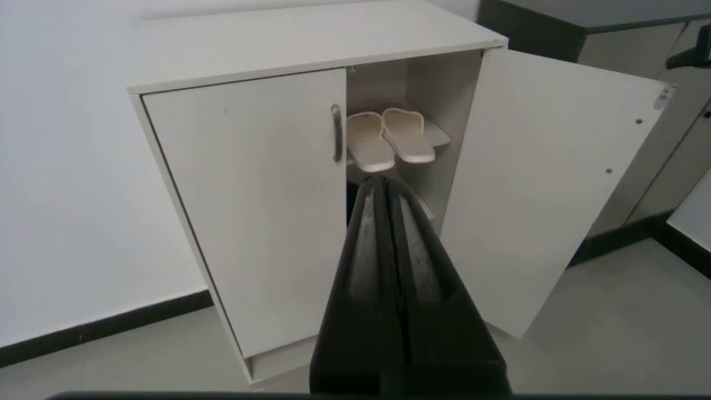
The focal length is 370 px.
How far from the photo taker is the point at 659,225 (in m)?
1.475

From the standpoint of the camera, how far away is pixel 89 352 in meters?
1.012

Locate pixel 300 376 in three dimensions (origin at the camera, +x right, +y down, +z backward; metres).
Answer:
(-0.147, 0.469, -0.977)

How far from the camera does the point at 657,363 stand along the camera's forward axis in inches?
44.63

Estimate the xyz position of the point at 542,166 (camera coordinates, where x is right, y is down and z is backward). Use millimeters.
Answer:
(327, -59, -647)

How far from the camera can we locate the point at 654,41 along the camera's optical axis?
716 mm

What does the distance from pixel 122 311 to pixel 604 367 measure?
1.414 metres

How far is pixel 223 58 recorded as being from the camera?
18.96 inches

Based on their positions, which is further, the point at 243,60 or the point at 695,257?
the point at 695,257

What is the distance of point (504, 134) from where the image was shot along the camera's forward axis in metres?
0.655

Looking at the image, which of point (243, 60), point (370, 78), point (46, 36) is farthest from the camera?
point (370, 78)

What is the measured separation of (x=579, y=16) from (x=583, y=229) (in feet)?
1.322

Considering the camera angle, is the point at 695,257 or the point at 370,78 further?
the point at 695,257

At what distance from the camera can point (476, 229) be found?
803mm

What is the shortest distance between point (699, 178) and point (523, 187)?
3.533ft

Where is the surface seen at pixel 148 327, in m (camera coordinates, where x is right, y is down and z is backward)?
(-0.602, 0.370, -1.067)

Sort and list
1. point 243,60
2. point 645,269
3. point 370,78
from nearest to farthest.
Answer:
1. point 243,60
2. point 370,78
3. point 645,269

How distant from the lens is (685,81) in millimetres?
856

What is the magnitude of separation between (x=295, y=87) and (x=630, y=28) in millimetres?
625

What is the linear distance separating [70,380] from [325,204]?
89.2 cm

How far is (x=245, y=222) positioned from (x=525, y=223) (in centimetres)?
52.9

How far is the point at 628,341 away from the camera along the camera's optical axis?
46.10 inches

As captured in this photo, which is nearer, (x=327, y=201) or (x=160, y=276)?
(x=327, y=201)
